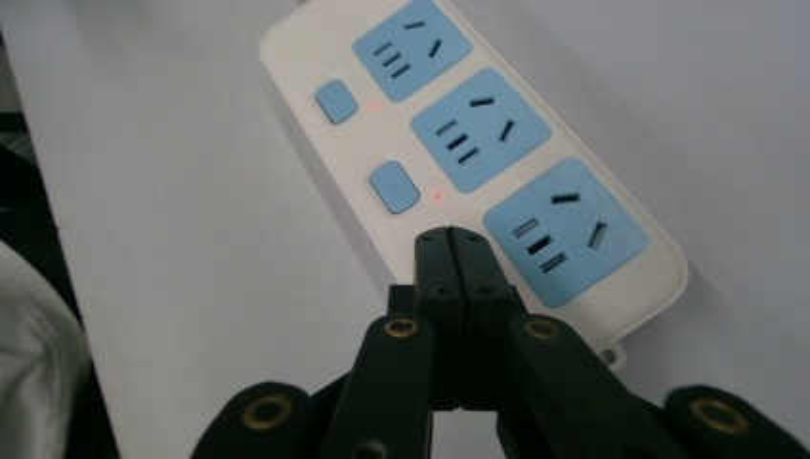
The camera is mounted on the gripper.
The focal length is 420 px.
measured depth of the end socket ... 119 mm
true width of the end socket ... 34 mm
